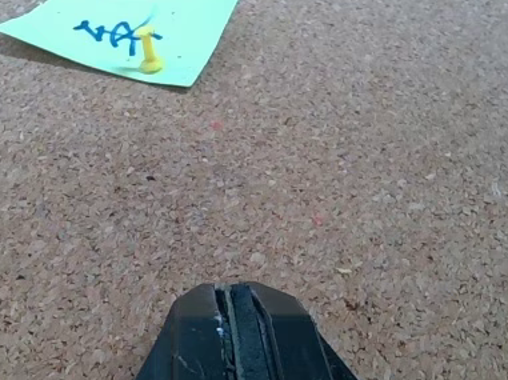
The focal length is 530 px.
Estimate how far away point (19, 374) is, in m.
0.100
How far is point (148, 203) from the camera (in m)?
0.131
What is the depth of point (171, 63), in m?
0.173
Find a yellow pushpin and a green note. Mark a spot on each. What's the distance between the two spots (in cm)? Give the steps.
Yellow pushpin: at (152, 64), depth ~ 17.2 cm
Green note: at (88, 26), depth ~ 18.8 cm
Difference in the image plane ~ 3.1 cm
Depth difference = 18.8 - 17.2 = 1.6 cm
Total distance = sqrt(difference in the image plane**2 + depth difference**2) = sqrt(3.1**2 + 1.6**2) = 3.5 cm
